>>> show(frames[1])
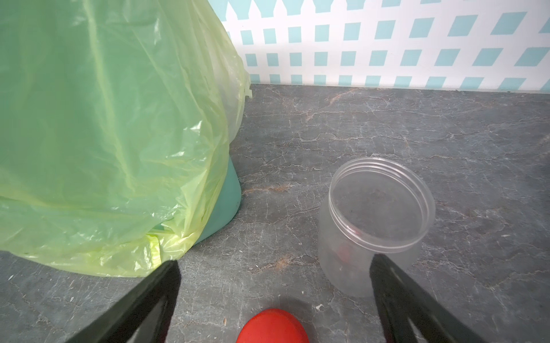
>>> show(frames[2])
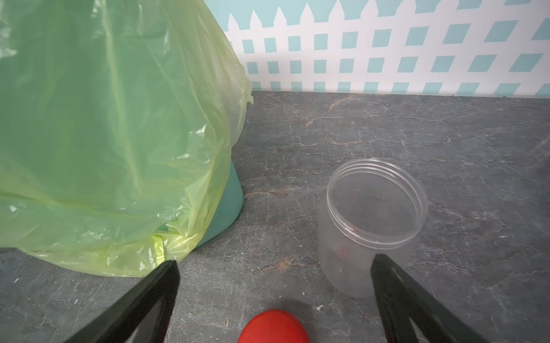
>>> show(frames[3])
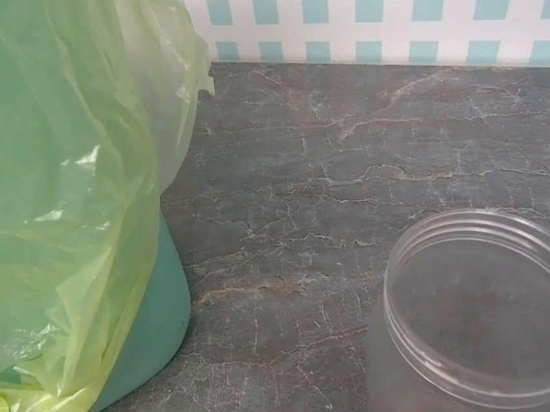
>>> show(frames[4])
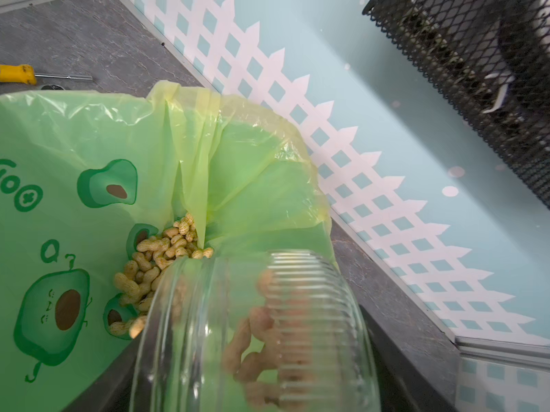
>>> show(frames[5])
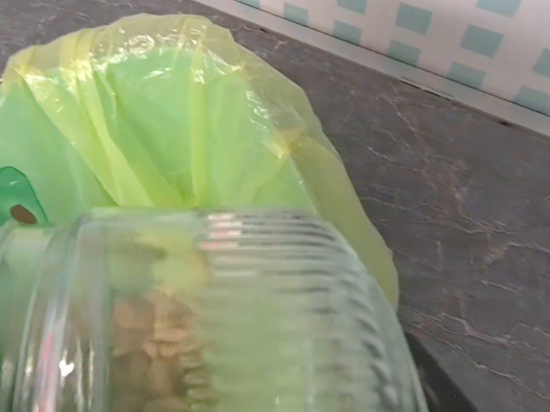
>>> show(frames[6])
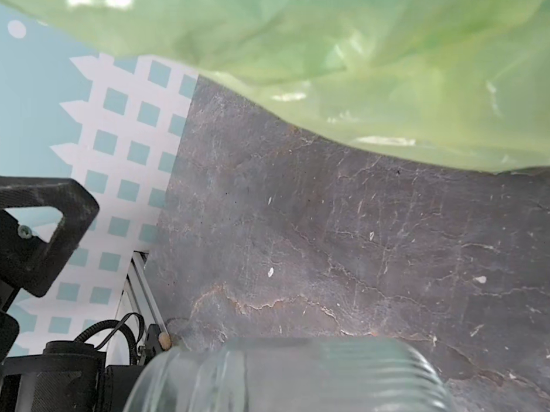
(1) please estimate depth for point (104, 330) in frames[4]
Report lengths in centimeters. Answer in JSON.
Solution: {"estimate_cm": 19.7}
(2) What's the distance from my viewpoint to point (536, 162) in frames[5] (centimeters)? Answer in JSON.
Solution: {"estimate_cm": 50.8}
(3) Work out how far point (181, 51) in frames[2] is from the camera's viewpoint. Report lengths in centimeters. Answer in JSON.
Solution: {"estimate_cm": 12.2}
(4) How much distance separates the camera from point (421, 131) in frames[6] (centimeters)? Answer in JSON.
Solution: {"estimate_cm": 9.1}
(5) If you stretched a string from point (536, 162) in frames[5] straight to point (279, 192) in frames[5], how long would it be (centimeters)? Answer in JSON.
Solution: {"estimate_cm": 35.7}
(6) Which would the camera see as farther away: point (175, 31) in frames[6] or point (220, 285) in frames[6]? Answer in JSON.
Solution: {"estimate": "point (220, 285) in frames[6]"}
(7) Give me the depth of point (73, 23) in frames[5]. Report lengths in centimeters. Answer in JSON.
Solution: {"estimate_cm": 57.3}
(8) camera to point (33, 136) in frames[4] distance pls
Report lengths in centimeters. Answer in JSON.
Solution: {"estimate_cm": 11.2}
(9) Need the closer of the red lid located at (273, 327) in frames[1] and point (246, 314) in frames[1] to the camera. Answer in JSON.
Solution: {"estimate": "red lid located at (273, 327) in frames[1]"}
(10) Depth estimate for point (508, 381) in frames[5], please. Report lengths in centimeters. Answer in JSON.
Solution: {"estimate_cm": 44.5}
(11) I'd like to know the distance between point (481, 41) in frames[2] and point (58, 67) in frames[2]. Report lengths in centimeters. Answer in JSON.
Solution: {"estimate_cm": 57.0}
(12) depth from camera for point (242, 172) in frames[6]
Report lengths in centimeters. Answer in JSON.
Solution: {"estimate_cm": 40.0}
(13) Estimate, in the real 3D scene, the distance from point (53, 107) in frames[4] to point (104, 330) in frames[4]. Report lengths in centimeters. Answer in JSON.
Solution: {"estimate_cm": 18.0}
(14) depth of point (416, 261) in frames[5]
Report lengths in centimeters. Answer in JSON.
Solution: {"estimate_cm": 47.5}
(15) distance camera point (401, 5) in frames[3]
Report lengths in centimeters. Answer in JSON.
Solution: {"estimate_cm": 47.3}
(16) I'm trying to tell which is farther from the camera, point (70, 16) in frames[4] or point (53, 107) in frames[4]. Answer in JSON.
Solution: {"estimate": "point (70, 16) in frames[4]"}
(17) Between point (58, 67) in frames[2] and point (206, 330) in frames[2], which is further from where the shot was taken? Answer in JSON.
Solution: {"estimate": "point (206, 330) in frames[2]"}
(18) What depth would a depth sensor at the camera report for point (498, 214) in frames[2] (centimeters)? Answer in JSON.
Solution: {"estimate_cm": 23.1}
